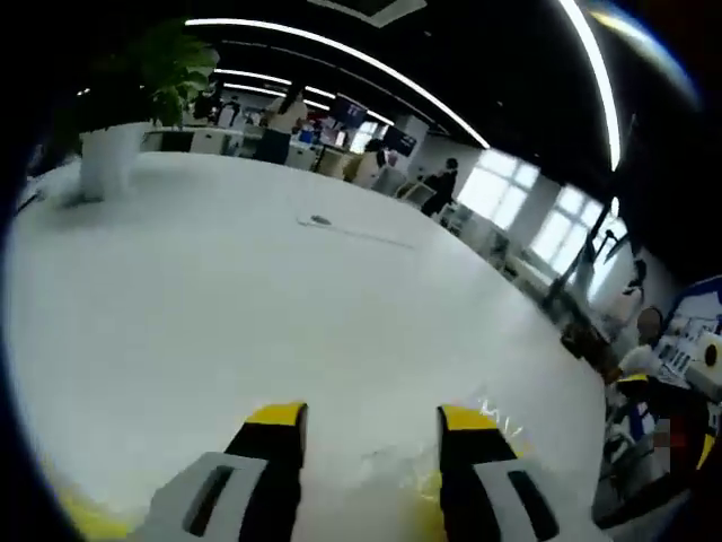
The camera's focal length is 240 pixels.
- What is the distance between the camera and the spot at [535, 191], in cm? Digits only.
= 346.4
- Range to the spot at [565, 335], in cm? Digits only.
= 51.9
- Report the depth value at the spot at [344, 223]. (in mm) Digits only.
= 460
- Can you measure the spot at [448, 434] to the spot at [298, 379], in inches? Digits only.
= 4.5
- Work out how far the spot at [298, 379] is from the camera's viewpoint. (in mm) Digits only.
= 155
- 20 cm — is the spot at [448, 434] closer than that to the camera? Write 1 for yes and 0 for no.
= 1
